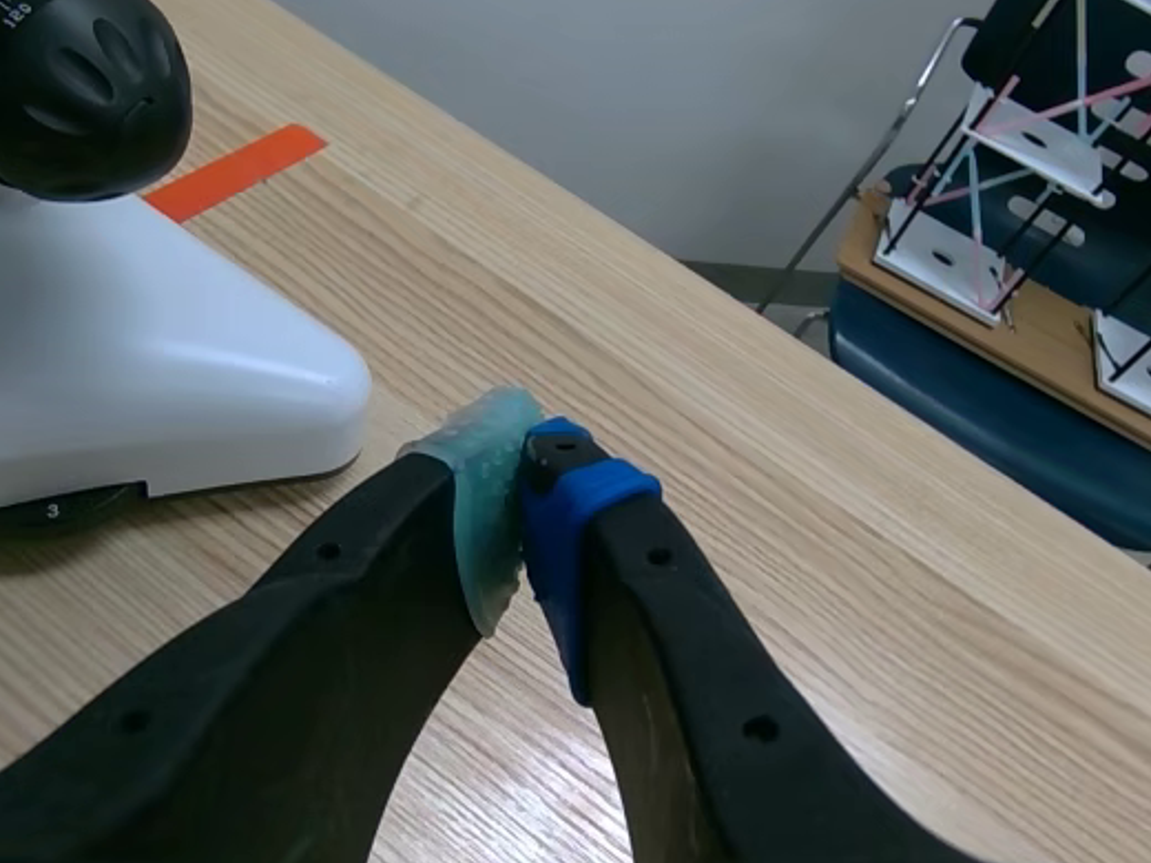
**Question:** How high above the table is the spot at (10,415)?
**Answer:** It's 51 mm up.

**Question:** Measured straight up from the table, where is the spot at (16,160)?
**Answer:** Its height is 123 mm.

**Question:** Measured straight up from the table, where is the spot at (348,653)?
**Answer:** It's 167 mm up.

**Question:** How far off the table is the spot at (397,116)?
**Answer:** Its height is 0 mm.

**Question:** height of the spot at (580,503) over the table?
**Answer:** Its height is 168 mm.

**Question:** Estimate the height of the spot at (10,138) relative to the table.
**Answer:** It's 128 mm up.

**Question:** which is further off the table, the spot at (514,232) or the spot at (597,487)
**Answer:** It's the spot at (597,487).

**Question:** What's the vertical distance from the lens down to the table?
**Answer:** It's 250 mm up.

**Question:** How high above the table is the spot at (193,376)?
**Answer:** It's 49 mm up.

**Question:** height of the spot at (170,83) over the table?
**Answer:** Its height is 138 mm.

